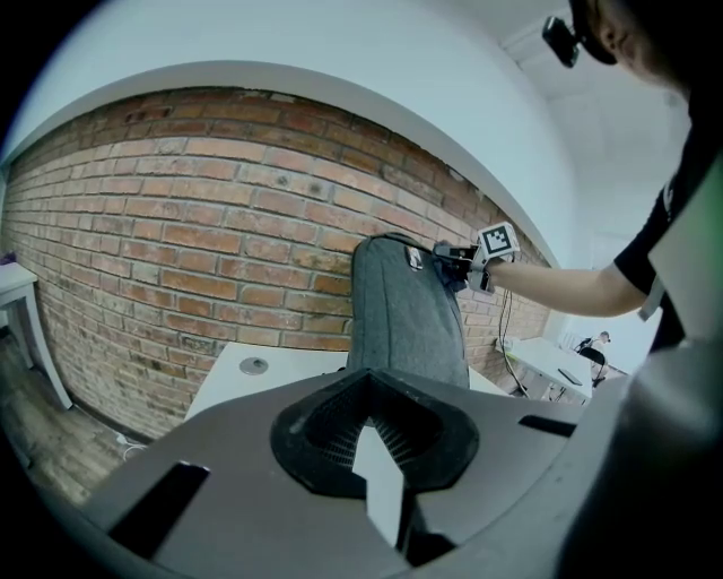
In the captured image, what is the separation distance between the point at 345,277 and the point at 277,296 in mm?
186

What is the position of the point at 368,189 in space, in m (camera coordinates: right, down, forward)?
(0.013, -0.269, 0.429)

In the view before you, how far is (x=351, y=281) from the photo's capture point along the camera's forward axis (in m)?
0.343

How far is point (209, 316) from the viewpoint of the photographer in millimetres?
352

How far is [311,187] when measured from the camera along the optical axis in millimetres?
380

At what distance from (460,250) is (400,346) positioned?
268 millimetres

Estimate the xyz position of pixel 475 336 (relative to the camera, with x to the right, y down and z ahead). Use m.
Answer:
(0.557, 0.247, 0.749)

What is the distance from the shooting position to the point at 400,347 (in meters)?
0.259

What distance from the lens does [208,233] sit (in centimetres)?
31.6

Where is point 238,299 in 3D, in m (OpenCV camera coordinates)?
(-0.317, 0.030, 0.374)

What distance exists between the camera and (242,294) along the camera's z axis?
0.376 metres

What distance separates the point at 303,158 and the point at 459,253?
449 mm

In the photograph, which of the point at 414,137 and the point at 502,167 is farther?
the point at 502,167

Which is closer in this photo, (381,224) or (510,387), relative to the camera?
(381,224)

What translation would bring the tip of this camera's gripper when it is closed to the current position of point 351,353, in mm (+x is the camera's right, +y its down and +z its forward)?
(-29, 61, 172)

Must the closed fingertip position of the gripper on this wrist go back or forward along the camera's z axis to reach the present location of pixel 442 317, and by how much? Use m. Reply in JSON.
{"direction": "forward", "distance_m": 0.214}

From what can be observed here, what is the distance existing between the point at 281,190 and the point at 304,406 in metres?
0.448

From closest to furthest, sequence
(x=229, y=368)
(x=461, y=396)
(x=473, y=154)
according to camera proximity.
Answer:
1. (x=461, y=396)
2. (x=229, y=368)
3. (x=473, y=154)

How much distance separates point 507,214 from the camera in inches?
23.36

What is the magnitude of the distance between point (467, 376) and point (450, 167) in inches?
25.70

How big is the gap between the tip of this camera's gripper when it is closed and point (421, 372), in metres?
0.186

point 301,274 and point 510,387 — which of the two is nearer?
point 301,274

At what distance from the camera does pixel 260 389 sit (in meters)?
0.278

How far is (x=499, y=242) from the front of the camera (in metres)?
0.290

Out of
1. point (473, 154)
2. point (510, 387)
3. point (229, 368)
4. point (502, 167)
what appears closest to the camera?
point (229, 368)

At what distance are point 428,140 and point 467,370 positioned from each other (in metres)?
0.588

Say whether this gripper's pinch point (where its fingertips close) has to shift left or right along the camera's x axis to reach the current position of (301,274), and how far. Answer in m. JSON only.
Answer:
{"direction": "left", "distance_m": 0.169}
